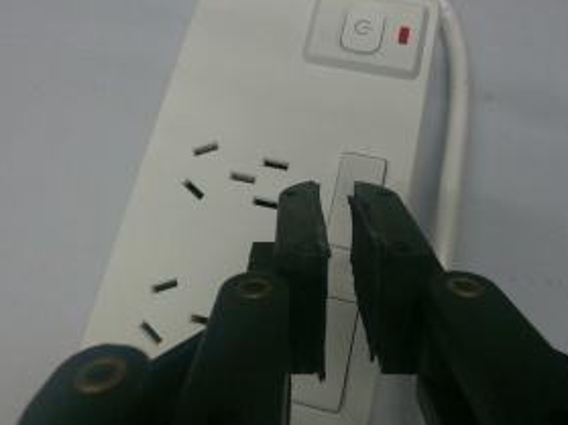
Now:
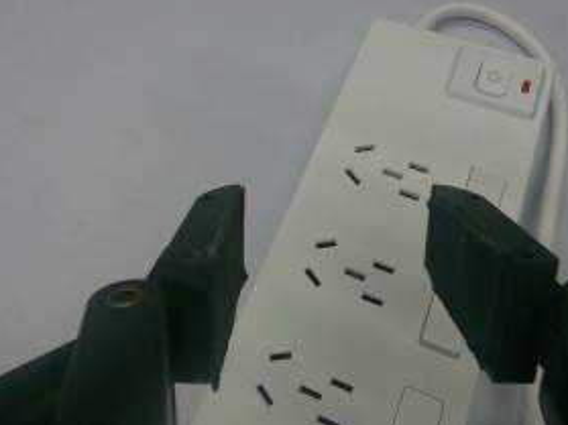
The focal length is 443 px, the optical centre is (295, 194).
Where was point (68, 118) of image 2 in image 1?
out of view
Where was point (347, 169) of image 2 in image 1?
[185, 181]
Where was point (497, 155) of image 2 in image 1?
[374, 132]
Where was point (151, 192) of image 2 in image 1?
out of view
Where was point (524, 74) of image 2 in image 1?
[400, 18]
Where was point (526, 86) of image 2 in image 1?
[404, 34]
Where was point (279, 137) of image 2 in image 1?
[121, 142]
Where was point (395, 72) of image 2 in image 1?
[239, 39]
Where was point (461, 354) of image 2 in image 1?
[344, 406]
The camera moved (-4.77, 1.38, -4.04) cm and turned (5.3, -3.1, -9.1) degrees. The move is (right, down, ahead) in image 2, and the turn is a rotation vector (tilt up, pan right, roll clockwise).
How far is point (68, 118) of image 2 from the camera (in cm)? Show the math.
Match in image 1: out of view, so can't triangulate
Estimated depth ≈ 22.9 cm
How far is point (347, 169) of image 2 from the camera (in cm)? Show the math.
Match in image 1: (185, 181)
Lens distortion: small
Without the rotation = (185, 181) rotated by (-5.3, 3.1, 9.1) degrees = (210, 207)
Parallax in x = 210 − 347 = -137 px
Pixels from centre = 210 − 295 = -85 px
Depth = (focal length × move right − pixels from centre × move ahead) / parallax = (443 × (-4.77) − (-85) × (-4.04)) / (-137) = (-2113.11 − 343.4) / (-137) = -2456.51 / (-137) = 17.9 cm
